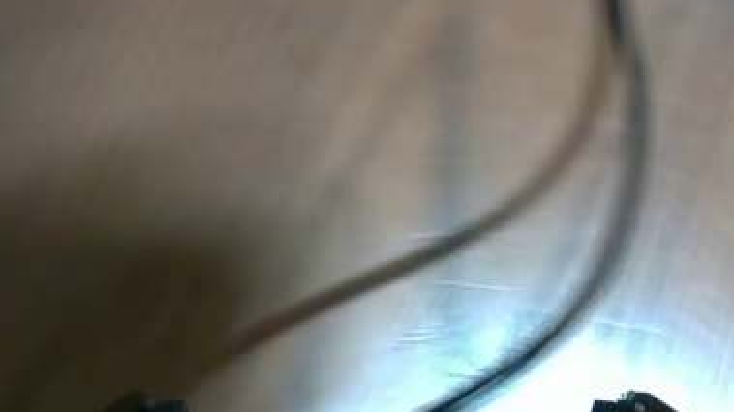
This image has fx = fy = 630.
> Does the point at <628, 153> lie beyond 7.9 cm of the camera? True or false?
true
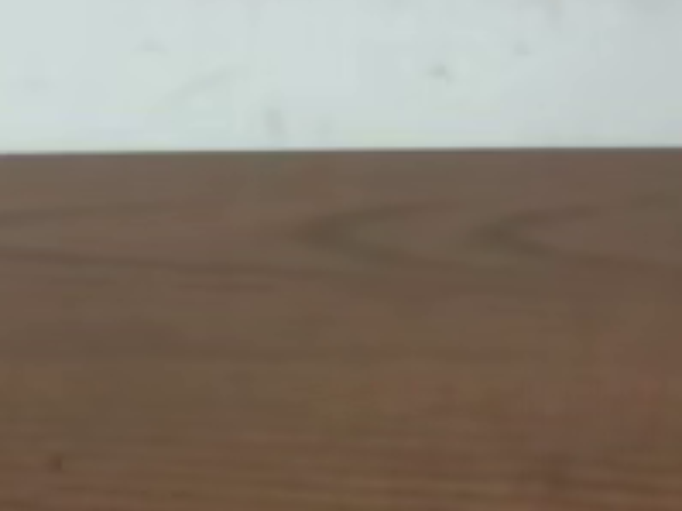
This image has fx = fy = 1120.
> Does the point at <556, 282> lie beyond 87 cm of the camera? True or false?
false
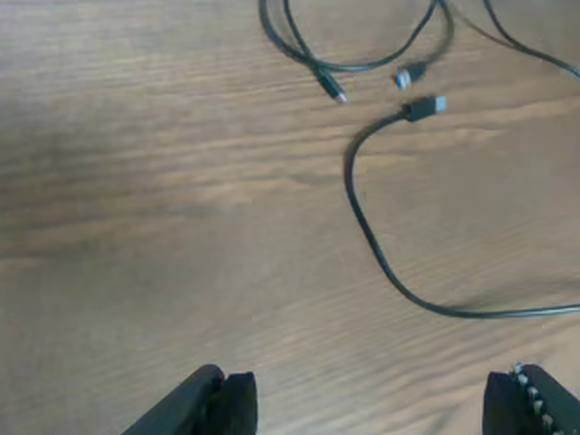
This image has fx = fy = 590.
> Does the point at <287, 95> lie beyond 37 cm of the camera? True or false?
true
